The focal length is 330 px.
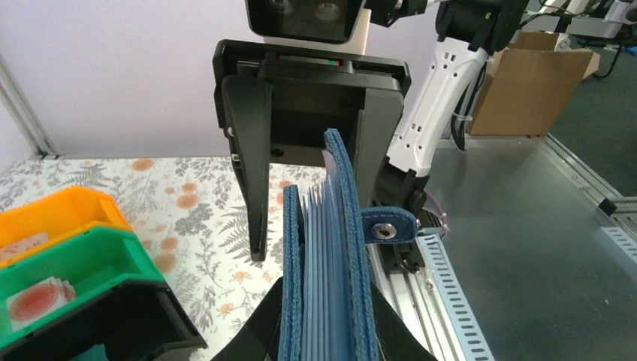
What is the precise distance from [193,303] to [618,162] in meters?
2.390

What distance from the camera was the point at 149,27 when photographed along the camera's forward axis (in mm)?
629

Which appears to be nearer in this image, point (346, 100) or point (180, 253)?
point (346, 100)

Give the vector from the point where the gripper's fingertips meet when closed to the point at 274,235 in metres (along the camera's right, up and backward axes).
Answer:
(-0.084, -0.066, -0.495)

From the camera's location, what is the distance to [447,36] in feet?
1.395

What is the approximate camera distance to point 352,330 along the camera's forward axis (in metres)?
0.062

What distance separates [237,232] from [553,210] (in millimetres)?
641

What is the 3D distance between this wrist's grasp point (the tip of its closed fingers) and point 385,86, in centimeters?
10.6

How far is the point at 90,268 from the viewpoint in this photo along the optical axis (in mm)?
498

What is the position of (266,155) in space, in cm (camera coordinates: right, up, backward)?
(-2.3, 1.0, -13.9)

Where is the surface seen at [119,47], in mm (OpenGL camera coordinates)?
(-402, 266, -647)

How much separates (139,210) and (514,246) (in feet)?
2.322

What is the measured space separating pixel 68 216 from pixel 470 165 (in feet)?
2.732

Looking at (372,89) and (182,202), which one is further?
(182,202)

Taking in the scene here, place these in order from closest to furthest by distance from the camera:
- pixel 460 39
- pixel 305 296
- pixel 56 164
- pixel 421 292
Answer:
1. pixel 305 296
2. pixel 460 39
3. pixel 421 292
4. pixel 56 164

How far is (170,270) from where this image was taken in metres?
0.522

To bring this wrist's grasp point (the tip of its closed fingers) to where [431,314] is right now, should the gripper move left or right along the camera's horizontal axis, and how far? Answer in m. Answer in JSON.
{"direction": "right", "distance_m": 0.165}

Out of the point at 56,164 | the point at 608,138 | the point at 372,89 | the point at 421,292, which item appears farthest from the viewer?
the point at 608,138

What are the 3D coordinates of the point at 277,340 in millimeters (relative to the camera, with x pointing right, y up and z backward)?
(-8, -30, -60)

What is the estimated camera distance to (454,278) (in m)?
0.533

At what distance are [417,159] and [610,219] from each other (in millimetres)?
501

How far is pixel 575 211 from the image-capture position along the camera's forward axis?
2.201ft

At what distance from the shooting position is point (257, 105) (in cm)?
14.4

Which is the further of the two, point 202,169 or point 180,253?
point 202,169

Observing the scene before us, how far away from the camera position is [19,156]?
71.7 cm

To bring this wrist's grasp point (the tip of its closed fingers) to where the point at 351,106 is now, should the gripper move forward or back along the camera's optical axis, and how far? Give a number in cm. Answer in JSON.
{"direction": "forward", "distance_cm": 6.9}

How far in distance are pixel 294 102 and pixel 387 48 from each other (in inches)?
24.30
